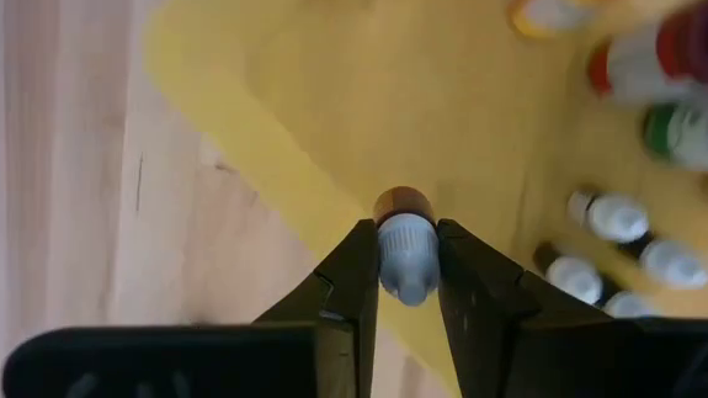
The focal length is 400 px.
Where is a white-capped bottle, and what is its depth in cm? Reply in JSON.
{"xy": [606, 212], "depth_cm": 16.8}
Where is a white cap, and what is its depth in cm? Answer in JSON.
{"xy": [406, 232], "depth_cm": 10.0}
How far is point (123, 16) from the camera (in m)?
0.22
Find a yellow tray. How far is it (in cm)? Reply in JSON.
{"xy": [344, 60], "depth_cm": 20.7}
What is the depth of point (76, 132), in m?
0.23
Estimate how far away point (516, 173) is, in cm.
20.4
